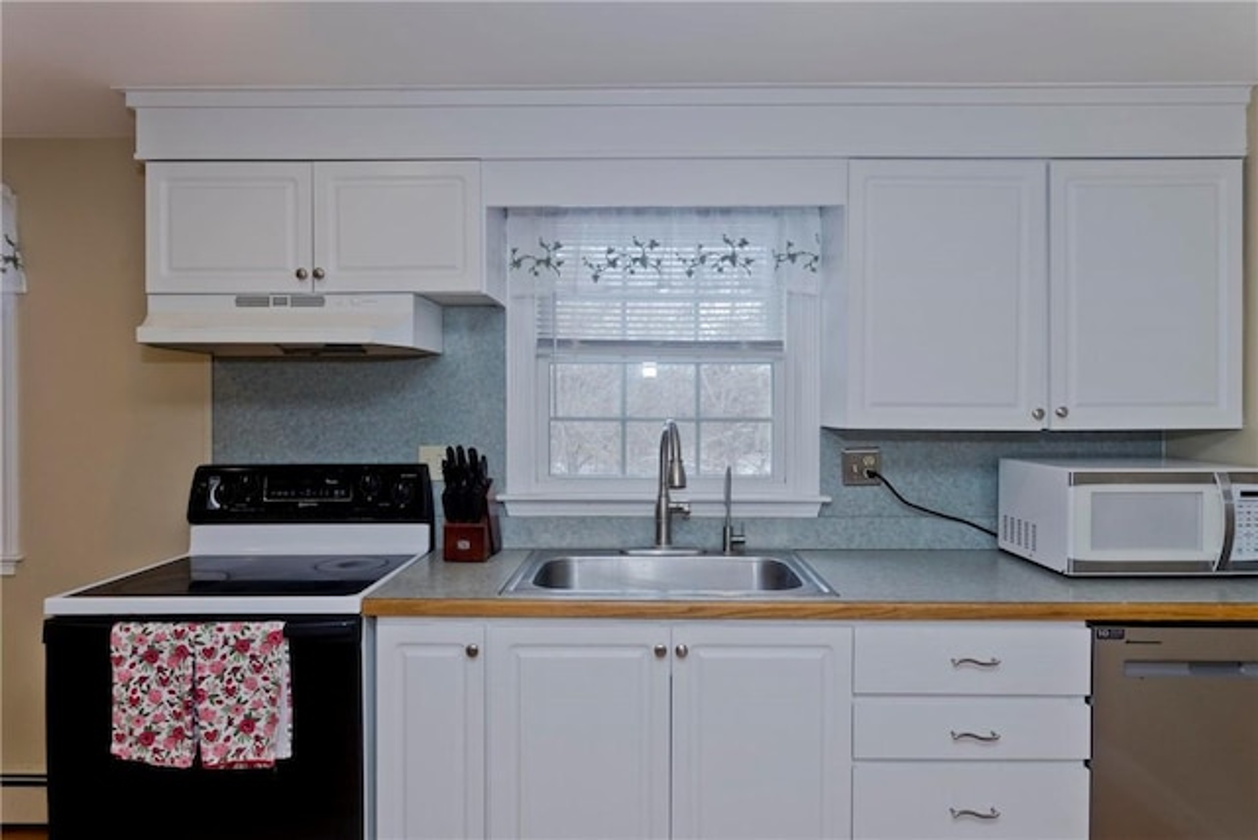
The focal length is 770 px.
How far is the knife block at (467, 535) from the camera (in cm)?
218.8
